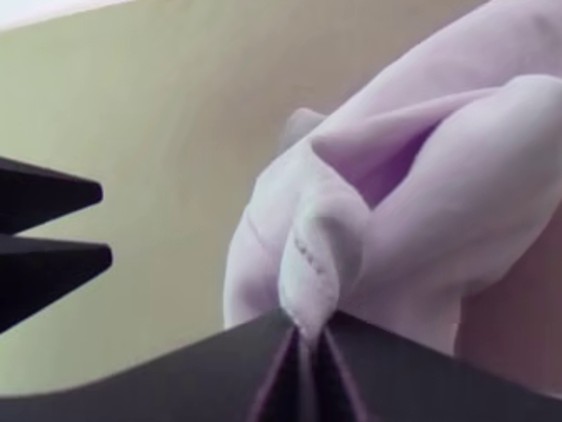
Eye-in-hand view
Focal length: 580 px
> Depth of the point at [57, 346] from the viewer?
Options: 385 mm | 558 mm
385 mm
> So which is further, the point at [471, 306] or the point at [259, 39]?
Options: the point at [471, 306] | the point at [259, 39]
the point at [259, 39]
> Checking: how far is the point at [20, 182] from my camera right now?
Options: 288 mm | 515 mm
288 mm
> the camera and the point at [160, 307] more than 800 mm apart?
Options: Yes | No
No
> How far from the camera would you say the point at [105, 277] is?
Options: 372 mm | 242 mm
372 mm
> depth from camera for the point at [496, 309]
Options: 525 mm | 112 mm | 243 mm | 1135 mm
243 mm
> Give me the direct distance from the point at [160, 307] to the point at [105, 277].
Options: 55 mm | 90 mm
55 mm
> Measure the straight-line distance from the point at [471, 306] to the point at [57, 346].
Options: 288 mm | 164 mm
288 mm
